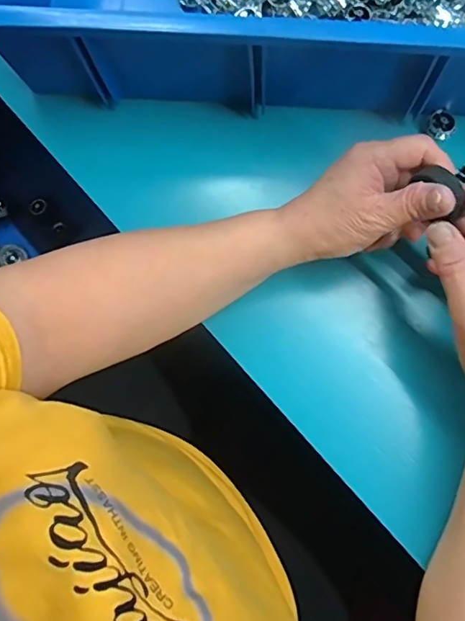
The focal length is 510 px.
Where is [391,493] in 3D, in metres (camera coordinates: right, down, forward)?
(0.108, 0.119, 0.364)

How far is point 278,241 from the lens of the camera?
338mm

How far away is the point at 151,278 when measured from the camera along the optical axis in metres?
0.333

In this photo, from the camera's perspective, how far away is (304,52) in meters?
0.325

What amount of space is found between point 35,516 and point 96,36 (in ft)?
0.934

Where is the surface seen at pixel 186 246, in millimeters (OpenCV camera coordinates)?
(-30, -45, 342)

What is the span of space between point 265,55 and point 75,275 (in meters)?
0.194

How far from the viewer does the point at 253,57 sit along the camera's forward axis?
335 mm

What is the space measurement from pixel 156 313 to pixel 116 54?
19.1 cm

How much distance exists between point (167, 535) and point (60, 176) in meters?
0.543

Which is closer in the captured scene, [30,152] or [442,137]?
[442,137]

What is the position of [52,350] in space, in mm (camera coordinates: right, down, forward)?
(-112, 22, 336)

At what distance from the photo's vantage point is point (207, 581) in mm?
292

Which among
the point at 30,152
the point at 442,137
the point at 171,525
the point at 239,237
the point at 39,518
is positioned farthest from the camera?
the point at 30,152

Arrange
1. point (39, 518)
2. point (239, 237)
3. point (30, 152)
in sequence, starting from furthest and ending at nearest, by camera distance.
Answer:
point (30, 152), point (239, 237), point (39, 518)

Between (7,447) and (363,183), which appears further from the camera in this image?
(363,183)

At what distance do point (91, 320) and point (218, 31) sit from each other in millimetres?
206

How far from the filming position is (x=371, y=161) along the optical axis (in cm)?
31.8

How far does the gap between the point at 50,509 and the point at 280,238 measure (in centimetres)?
19.7

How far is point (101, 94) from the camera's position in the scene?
405 millimetres

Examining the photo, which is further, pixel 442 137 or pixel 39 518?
pixel 442 137

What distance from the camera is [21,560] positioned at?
0.215 m

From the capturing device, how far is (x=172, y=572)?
276 mm
